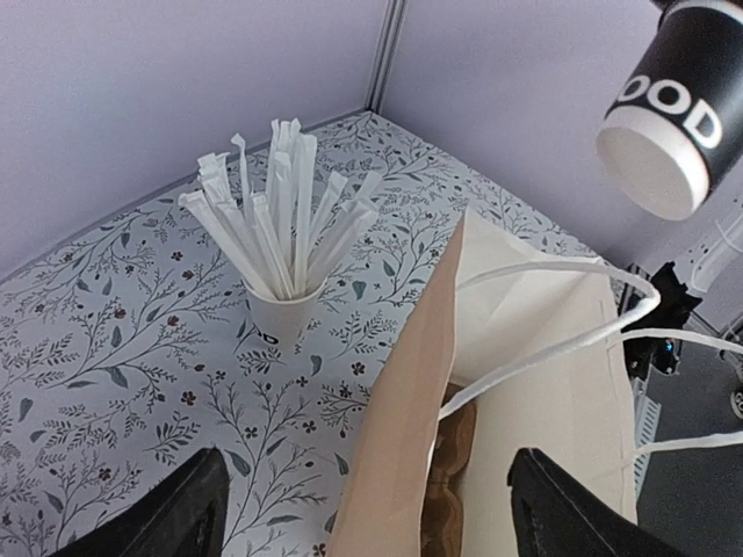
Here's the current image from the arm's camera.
In the wrist camera image, pointing straight at the black coffee cup requires the gripper to move up.
The forward distance from the fingertips along the approach axis to the black coffee cup is 79 millimetres.
The arm's lateral step to align the jaws with the black coffee cup is 128 millimetres right.
